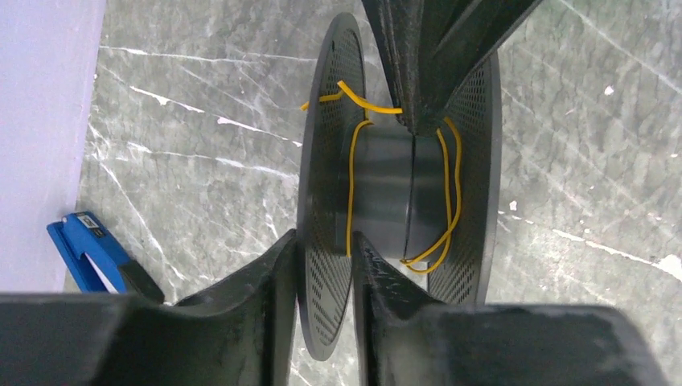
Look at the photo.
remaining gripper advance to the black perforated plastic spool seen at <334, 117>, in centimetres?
About 5 cm.
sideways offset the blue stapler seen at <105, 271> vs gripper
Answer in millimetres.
253 mm left.
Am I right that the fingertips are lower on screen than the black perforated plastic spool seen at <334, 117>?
Yes.
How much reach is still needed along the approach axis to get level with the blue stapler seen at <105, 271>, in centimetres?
About 9 cm.
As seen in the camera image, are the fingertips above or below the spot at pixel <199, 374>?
Above.
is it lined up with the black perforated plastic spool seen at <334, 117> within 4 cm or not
Yes.
